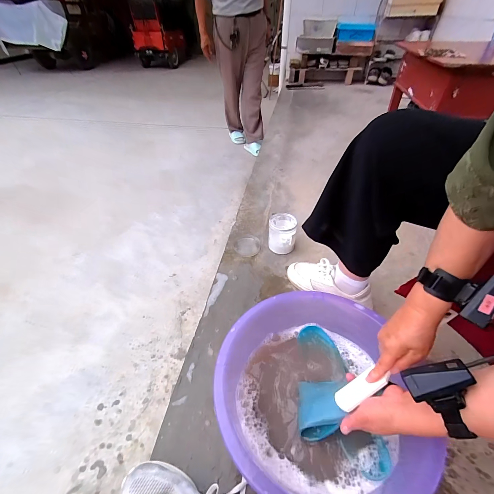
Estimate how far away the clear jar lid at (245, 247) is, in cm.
82.3
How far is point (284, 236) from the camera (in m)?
0.75
